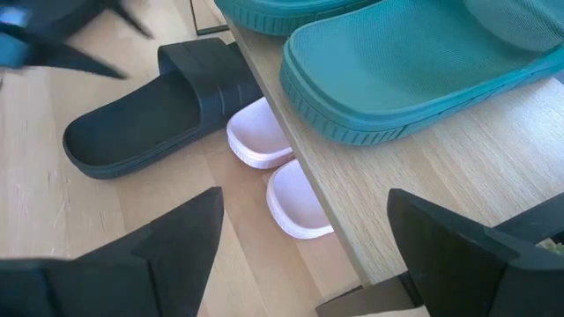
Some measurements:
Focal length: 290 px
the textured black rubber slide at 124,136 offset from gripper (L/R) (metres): left 0.179
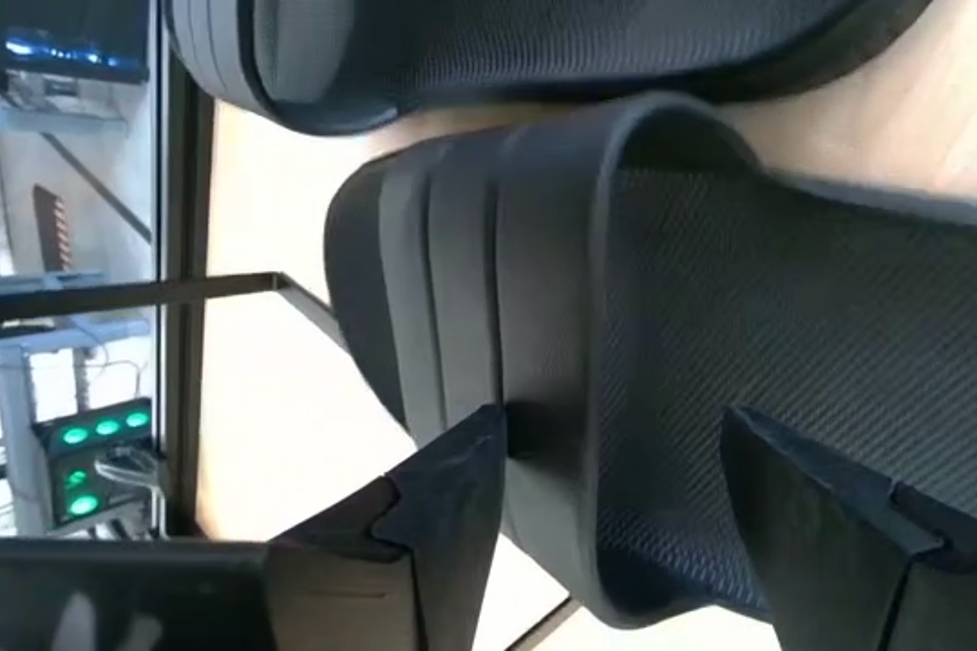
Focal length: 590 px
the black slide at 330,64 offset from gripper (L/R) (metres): left 0.073
